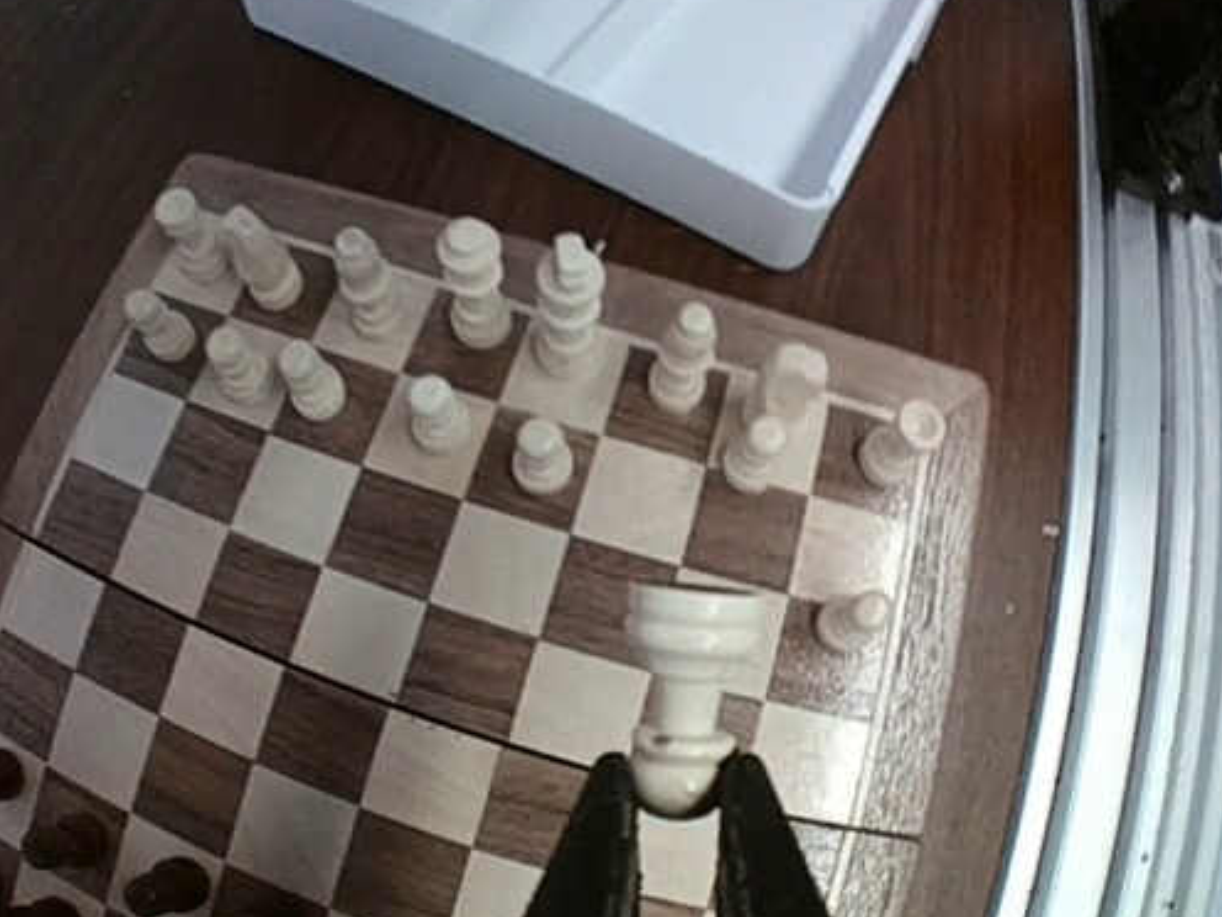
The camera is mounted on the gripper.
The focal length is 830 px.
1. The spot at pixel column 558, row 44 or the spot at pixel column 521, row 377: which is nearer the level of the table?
the spot at pixel column 558, row 44
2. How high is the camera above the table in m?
roughly 0.243 m
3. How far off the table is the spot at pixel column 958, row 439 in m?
roughly 0.023 m
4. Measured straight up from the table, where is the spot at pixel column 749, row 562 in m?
roughly 0.025 m
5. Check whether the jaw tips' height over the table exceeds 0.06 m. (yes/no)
yes
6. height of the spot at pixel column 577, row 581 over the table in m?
roughly 0.025 m
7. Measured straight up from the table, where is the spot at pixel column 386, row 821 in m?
roughly 0.025 m
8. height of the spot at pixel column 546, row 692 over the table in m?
roughly 0.025 m
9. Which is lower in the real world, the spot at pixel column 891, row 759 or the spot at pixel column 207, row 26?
the spot at pixel column 207, row 26
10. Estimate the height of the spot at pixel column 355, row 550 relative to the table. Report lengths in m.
roughly 0.025 m
